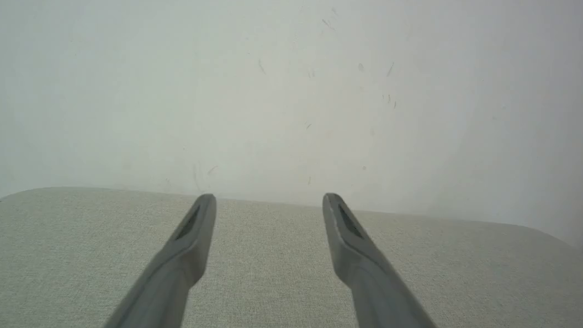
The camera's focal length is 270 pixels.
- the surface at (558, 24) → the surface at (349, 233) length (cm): 81.7
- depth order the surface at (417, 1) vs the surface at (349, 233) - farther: surface at (417, 1)
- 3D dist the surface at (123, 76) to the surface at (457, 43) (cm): 66.8
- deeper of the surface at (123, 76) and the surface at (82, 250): surface at (123, 76)
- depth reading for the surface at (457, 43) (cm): 56.8
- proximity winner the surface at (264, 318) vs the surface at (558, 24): surface at (264, 318)
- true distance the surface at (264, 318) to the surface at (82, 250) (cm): 22.0
